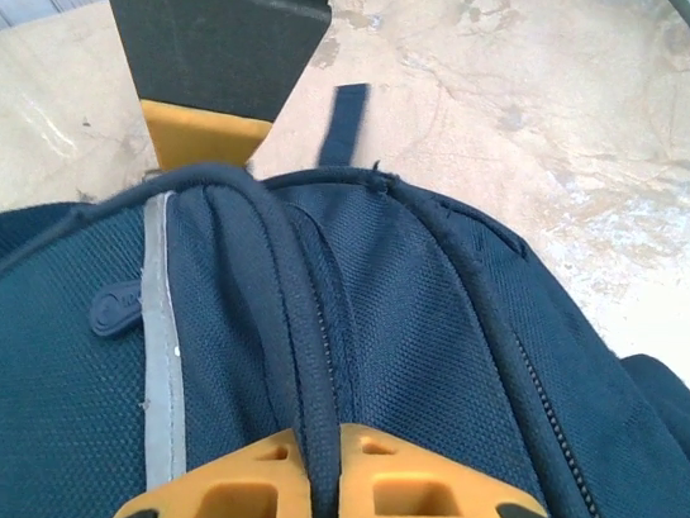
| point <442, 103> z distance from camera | 325 mm |
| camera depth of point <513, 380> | 107 mm |
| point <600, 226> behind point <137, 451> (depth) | 154 mm |
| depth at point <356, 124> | 331 mm |
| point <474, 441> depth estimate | 99 mm |
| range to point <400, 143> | 313 mm |
